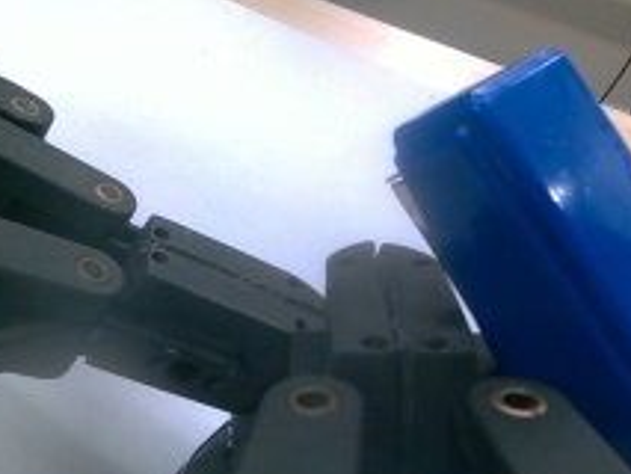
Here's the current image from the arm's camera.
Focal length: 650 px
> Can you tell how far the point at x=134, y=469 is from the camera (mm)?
144
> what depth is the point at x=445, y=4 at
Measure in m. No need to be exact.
1.37
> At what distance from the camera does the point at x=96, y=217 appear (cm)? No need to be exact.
11
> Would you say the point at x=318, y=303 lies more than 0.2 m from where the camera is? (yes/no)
No.
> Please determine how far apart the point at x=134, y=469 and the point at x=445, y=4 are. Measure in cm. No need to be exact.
138
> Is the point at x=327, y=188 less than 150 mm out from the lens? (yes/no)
No.
